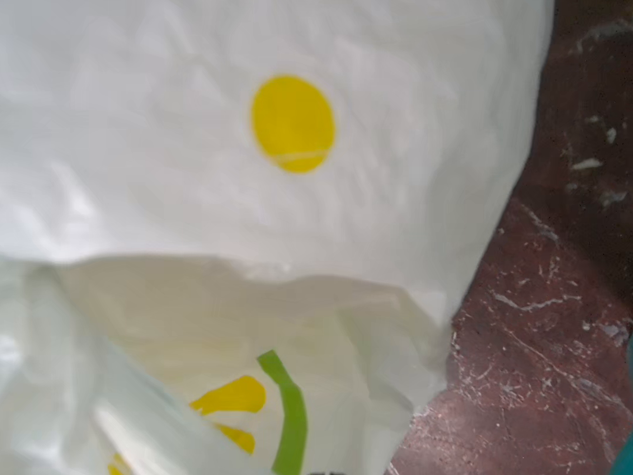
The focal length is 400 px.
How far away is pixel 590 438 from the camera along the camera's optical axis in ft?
0.601

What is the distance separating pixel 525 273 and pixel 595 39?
99 mm

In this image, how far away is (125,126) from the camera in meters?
0.053

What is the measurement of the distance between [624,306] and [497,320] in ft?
0.176

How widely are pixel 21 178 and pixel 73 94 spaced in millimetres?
12

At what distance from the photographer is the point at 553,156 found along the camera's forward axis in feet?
0.600

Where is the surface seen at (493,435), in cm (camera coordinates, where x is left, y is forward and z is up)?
(-9.2, 19.7, -9.6)

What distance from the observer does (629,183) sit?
174mm

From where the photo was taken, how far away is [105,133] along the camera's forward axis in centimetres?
5.2

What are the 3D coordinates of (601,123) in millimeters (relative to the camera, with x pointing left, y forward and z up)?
(-126, 177, 46)

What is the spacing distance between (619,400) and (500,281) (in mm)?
74

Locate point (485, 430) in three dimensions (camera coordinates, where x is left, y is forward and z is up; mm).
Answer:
(-88, 199, -94)

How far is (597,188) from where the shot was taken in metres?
0.178

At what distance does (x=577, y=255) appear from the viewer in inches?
7.15

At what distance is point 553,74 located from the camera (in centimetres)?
18.2

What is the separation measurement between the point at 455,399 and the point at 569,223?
0.323ft

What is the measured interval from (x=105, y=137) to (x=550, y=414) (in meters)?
0.219

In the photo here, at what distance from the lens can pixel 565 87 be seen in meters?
0.180
